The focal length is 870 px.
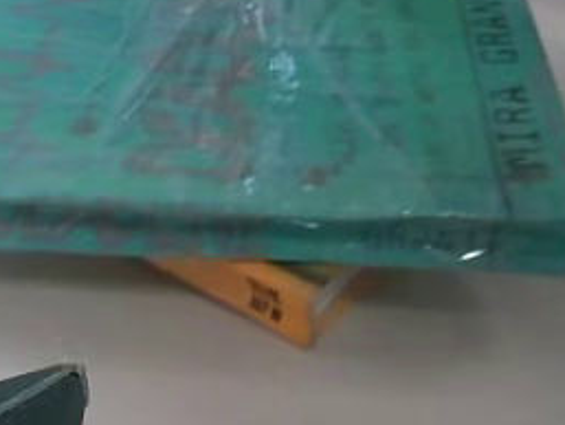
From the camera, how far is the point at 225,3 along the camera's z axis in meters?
0.312

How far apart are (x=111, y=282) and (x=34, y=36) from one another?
0.083 metres

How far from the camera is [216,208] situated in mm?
236

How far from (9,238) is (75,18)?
92 mm

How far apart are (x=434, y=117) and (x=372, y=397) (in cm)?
8.9

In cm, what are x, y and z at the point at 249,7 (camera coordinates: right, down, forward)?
(-1.1, -6.9, 31.2)

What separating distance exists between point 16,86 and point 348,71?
10.3 centimetres

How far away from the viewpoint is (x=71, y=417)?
9.5 cm

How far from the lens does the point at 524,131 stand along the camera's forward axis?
27.1 cm

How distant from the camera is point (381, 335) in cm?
26.7

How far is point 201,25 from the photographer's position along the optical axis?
302 mm

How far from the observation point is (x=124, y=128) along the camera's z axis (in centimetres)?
25.9

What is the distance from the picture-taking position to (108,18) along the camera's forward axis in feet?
0.979

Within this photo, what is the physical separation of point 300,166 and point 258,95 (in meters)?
0.035

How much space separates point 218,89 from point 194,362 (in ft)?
0.280

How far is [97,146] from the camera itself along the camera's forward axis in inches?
9.91

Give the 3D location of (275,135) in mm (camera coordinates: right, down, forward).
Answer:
(-2, -22, 262)

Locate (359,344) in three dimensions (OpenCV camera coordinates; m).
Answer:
(0.024, 0.041, 0.264)
